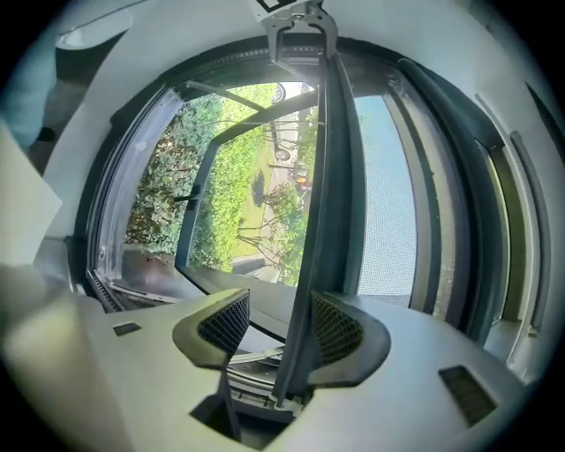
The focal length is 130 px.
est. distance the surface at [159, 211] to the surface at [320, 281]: 71.9 centimeters
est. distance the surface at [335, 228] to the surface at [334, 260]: 2.5 centimeters
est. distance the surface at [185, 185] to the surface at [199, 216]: 22.6 centimeters
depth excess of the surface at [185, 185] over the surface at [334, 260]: 51.6 centimeters
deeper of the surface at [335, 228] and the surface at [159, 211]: the surface at [159, 211]
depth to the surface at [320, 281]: 9.4 centimeters
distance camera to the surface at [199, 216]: 55.2 centimeters
